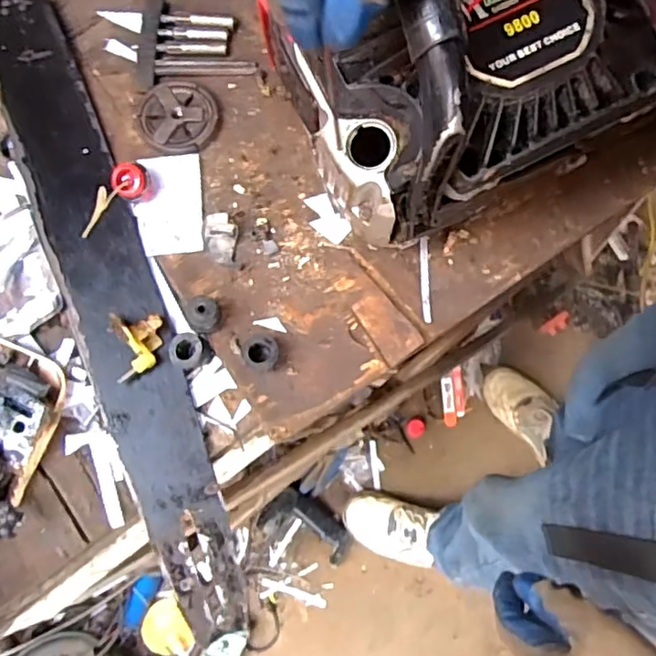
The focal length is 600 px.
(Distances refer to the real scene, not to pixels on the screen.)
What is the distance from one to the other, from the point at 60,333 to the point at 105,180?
12.5 cm

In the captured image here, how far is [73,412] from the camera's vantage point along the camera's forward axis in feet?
1.413

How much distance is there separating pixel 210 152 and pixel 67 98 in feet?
0.409

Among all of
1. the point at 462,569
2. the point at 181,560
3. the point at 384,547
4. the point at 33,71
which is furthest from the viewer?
the point at 384,547

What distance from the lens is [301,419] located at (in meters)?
0.429

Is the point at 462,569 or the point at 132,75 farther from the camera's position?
the point at 462,569

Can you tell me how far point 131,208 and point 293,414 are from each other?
0.203 metres

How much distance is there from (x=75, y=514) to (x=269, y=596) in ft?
2.720

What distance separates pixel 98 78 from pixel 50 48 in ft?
0.142

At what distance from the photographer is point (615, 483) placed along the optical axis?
52.0 cm

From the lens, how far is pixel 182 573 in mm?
403

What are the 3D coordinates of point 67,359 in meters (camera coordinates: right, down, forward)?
(-0.191, 0.023, 0.438)

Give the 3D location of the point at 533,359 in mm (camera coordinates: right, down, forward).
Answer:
(425, 64, 1266)

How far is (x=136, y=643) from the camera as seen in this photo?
110.7 cm

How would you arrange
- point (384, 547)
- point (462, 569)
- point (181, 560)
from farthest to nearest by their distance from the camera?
point (384, 547)
point (462, 569)
point (181, 560)

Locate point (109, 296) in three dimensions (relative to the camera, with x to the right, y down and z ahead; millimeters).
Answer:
(-161, -23, 439)

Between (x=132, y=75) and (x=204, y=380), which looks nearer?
(x=204, y=380)

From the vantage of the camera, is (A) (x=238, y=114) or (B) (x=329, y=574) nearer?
(A) (x=238, y=114)

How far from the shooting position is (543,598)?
409 mm

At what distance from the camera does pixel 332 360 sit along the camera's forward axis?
0.438 m

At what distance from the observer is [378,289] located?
1.464 feet

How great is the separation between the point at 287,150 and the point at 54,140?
183mm

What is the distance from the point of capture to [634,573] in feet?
1.612
